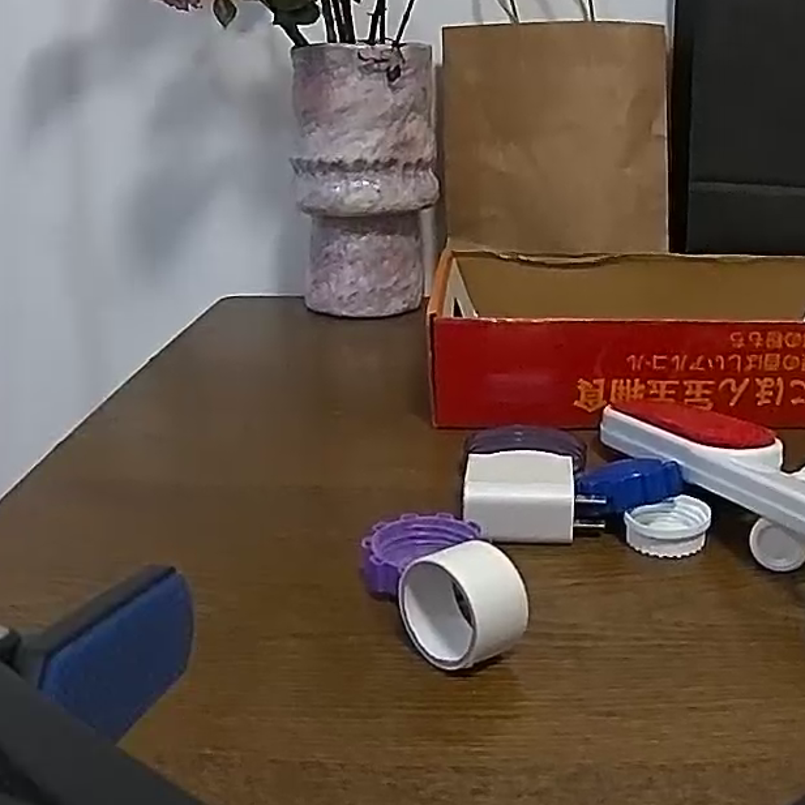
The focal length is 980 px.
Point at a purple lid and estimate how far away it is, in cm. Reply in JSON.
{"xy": [376, 560], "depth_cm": 39.0}
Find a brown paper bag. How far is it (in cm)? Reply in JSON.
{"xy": [557, 112], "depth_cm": 84.9}
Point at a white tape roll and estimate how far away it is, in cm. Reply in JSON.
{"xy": [462, 595], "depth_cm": 35.9}
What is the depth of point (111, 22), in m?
0.888
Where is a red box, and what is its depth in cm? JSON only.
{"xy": [782, 342], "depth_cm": 57.4}
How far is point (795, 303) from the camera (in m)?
0.798
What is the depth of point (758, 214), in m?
0.818
